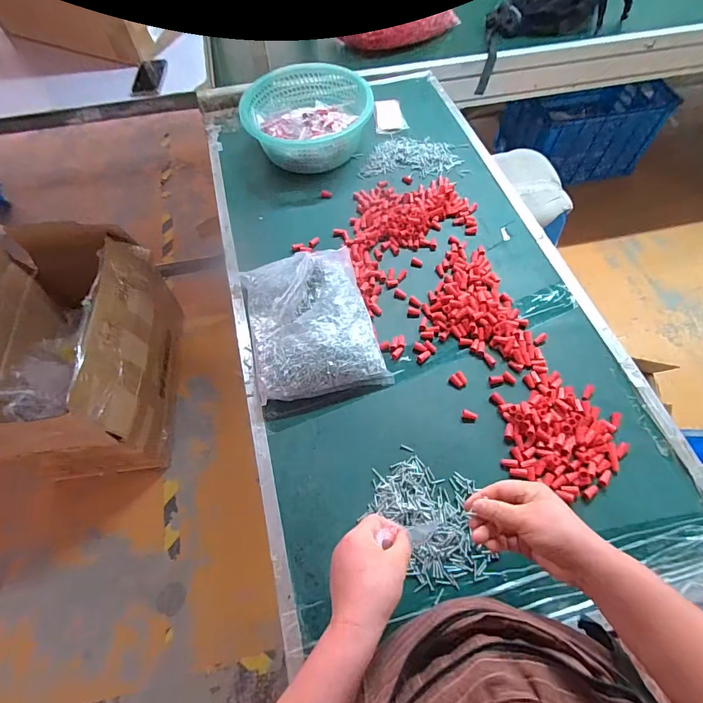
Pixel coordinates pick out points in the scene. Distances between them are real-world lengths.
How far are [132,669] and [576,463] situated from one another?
1256 mm

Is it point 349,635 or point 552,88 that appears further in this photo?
point 552,88

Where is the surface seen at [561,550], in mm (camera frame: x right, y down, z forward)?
(197, 186, 379)

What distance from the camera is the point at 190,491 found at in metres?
1.296

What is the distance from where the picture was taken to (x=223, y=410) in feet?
4.450

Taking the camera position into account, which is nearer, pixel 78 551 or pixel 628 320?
pixel 78 551

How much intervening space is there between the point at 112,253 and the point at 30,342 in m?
0.414

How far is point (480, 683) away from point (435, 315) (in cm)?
51.0

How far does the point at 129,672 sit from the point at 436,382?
1.178m

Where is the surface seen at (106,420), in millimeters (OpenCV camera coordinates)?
(-606, 170, 1000)

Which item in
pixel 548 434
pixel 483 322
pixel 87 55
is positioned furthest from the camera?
pixel 87 55

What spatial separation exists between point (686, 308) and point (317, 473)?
1717mm

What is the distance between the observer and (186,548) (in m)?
1.224

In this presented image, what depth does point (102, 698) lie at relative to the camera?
106.9 centimetres

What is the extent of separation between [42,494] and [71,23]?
1410 millimetres

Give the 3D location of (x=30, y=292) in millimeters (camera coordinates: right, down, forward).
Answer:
(-1034, -190, 1301)

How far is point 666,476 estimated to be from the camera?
1.855ft

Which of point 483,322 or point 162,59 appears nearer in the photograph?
point 483,322

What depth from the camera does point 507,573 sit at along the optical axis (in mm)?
512

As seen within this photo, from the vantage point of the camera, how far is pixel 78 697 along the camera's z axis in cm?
106.4

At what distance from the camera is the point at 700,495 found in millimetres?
553

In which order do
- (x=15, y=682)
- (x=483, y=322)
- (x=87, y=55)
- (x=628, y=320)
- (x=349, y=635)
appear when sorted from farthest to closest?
1. (x=628, y=320)
2. (x=87, y=55)
3. (x=15, y=682)
4. (x=483, y=322)
5. (x=349, y=635)

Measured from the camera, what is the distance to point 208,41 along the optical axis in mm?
1161
